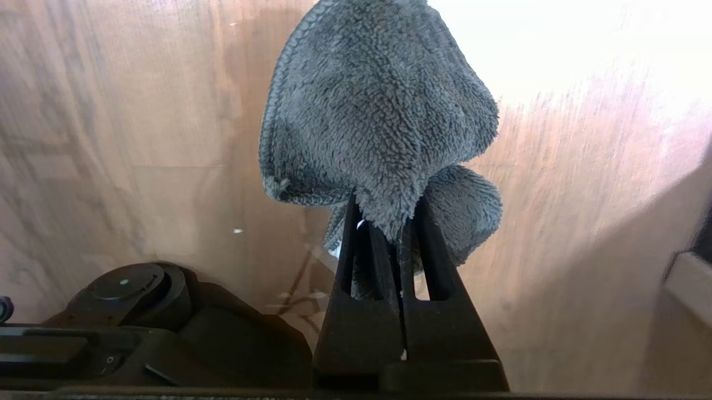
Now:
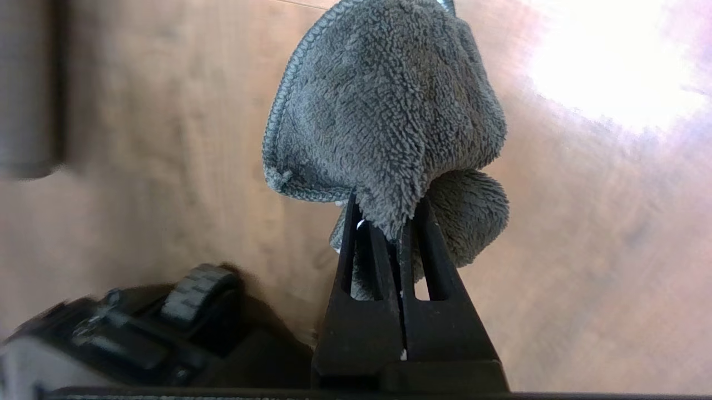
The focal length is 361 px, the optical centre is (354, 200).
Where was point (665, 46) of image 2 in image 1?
out of view
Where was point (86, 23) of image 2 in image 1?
out of view
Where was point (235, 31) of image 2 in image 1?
out of view
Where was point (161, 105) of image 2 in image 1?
out of view
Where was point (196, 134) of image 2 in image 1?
out of view
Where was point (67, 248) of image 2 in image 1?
out of view
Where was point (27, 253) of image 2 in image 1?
out of view
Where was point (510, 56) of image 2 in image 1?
out of view
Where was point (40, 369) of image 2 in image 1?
out of view
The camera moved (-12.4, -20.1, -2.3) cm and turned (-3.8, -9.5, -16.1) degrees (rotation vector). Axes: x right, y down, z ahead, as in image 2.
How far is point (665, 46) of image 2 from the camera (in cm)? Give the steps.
In image 1: out of view, so can't triangulate
Estimated depth ≈ 31.4 cm
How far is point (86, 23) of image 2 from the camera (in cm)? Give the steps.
In image 1: out of view, so can't triangulate
Estimated depth ≈ 50.3 cm
